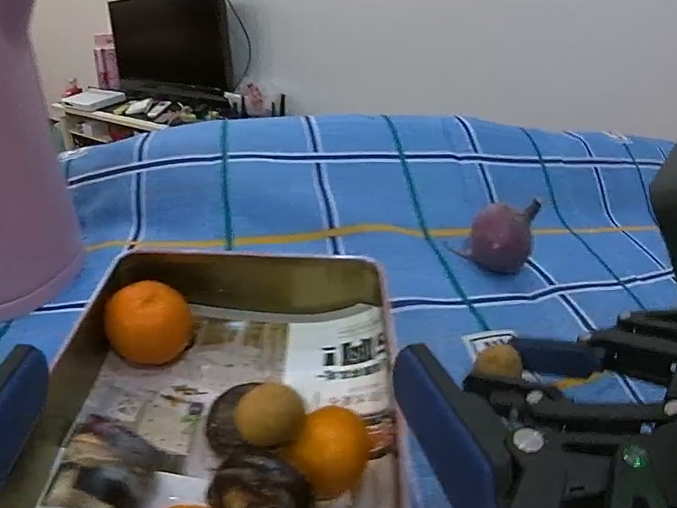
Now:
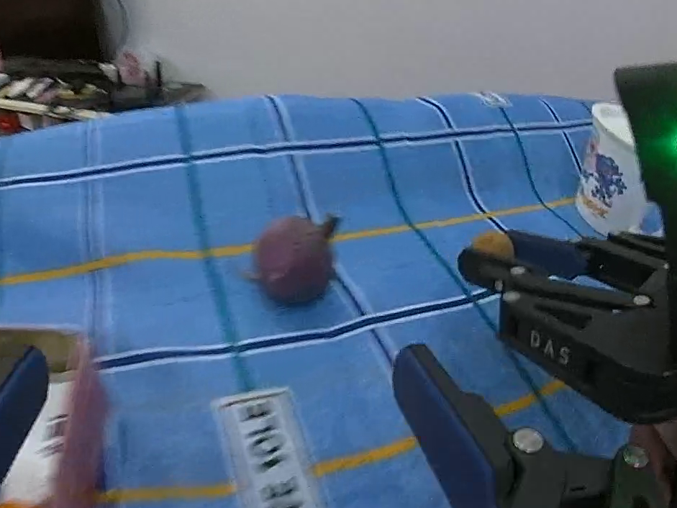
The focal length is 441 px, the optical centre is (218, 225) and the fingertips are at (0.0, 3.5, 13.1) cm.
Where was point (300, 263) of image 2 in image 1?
[513, 237]
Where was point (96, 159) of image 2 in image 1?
[319, 147]
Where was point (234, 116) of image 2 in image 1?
[433, 127]
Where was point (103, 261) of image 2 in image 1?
[341, 230]
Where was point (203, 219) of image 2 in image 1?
[419, 206]
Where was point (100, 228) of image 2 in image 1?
[334, 203]
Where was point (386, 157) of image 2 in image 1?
[547, 174]
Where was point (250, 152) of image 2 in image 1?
[449, 157]
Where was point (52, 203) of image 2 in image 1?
[288, 178]
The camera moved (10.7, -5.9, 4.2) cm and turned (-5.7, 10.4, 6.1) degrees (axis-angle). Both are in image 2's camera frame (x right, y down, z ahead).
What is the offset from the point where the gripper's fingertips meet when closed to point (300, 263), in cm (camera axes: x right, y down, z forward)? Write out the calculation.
Same point in image 1: (513, 237)
Lens distortion: too large to triangulate
Depth ≈ 23.8 cm
Right of the camera = (x − centre x) × depth ÷ focal length = (300 − 218) × 23.8 ÷ 441 = 4.4 cm
Down from the camera = (y − centre y) × depth ÷ focal length = (263 − 225) × 23.8 ÷ 441 = 2.1 cm
From the fingertips = (right, down, depth) − fingertips = (4.4, 2.1, 23.8) − (0.0, 3.5, 13.1) = (4.4, -1.4, 10.7) cm
If I closed now, would that point be between the fingertips? no
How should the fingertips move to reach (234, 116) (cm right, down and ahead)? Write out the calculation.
Same point in image 1: (433, 127)
Lens distortion: too large to triangulate
Depth ≈ 34.4 cm
Right of the camera ≈ 1.2 cm
Down from the camera ≈ -8.8 cm
From the fingertips = (right, down, depth) − fingertips = (1.2, -8.8, 34.4) − (0.0, 3.5, 13.1) = (1.2, -12.3, 21.3) cm
If I closed now, would that point be between the fingertips? no
